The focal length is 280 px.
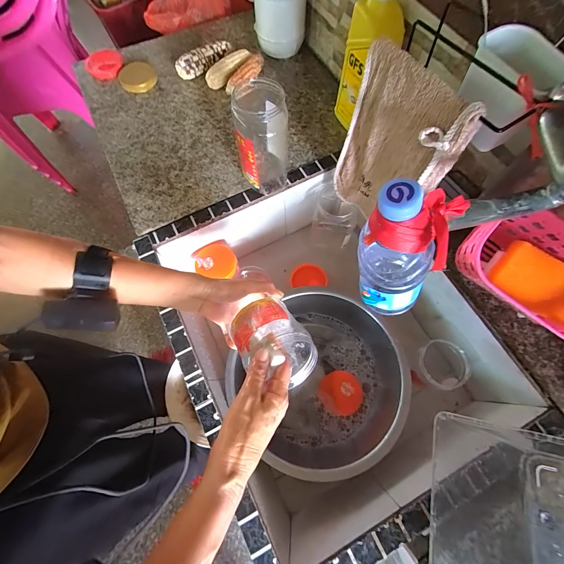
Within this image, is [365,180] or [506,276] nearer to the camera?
[506,276]

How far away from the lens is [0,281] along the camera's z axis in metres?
0.293

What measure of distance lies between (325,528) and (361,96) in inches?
26.56

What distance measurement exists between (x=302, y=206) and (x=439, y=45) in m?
0.365

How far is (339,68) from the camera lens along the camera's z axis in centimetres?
67.8

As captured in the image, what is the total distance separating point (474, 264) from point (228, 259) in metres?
0.460

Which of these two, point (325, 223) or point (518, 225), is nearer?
point (518, 225)

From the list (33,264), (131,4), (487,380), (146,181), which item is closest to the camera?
(33,264)

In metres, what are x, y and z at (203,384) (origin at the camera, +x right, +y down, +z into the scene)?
(-0.130, 0.169, 0.467)

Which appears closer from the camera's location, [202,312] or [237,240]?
[202,312]

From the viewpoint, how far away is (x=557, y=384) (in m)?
0.430

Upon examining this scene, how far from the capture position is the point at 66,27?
100.4 cm

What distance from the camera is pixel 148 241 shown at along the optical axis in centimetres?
56.0

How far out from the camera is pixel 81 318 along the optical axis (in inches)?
12.14

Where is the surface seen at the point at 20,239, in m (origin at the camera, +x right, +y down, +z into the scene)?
(-0.269, -0.043, 0.290)

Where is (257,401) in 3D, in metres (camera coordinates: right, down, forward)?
(-0.025, 0.120, 0.283)

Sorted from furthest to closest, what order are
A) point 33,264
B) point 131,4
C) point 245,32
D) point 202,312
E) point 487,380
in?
point 131,4
point 245,32
point 487,380
point 202,312
point 33,264

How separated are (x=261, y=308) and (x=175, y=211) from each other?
1.070 ft

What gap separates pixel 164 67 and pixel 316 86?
1.295 feet

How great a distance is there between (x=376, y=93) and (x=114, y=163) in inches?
21.51

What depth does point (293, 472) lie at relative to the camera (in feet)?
1.552

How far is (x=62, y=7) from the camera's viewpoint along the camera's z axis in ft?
3.084

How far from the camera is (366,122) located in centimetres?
43.9
